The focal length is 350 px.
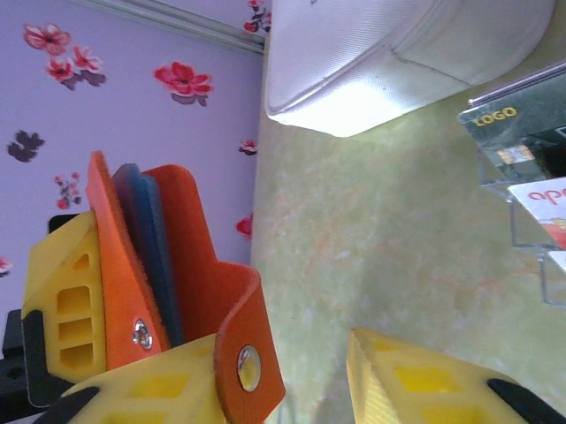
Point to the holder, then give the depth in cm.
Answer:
(168, 238), 9.1 cm

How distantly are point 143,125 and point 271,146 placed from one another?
10.53 inches

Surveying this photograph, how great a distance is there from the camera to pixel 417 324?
28.5cm

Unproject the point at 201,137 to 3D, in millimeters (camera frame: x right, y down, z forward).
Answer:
(-177, -158, 724)

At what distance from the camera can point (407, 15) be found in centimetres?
20.3

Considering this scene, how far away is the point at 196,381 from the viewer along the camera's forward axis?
66mm

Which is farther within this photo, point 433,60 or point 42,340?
point 433,60

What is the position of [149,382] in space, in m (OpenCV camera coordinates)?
(-0.028, 0.036, 0.071)

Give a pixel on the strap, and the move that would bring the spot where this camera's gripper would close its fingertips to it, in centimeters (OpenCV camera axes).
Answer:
[243, 353], offset (-1.1, -0.4, -1.4)

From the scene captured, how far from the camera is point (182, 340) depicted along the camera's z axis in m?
0.089

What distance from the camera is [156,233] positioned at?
0.088m

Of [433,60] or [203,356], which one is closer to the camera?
[203,356]

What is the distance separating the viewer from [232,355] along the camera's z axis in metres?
0.075

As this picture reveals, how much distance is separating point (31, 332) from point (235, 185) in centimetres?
63.7

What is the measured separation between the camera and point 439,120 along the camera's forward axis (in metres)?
0.285

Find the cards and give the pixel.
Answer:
[522,132]

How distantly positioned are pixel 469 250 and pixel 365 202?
0.425 feet

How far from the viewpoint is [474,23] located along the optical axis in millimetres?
199

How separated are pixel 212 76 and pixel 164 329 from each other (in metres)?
0.740

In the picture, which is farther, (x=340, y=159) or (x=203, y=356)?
(x=340, y=159)
